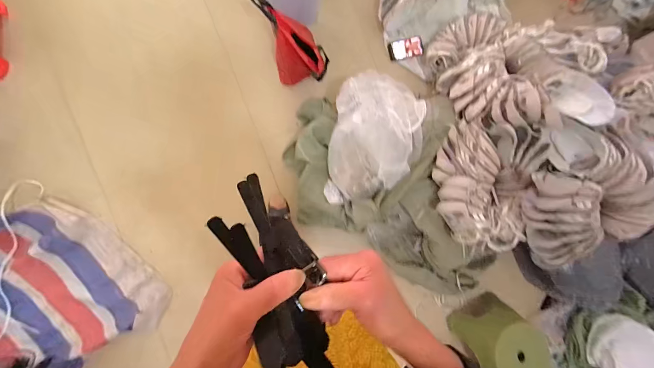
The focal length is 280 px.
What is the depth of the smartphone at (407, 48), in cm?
127.9
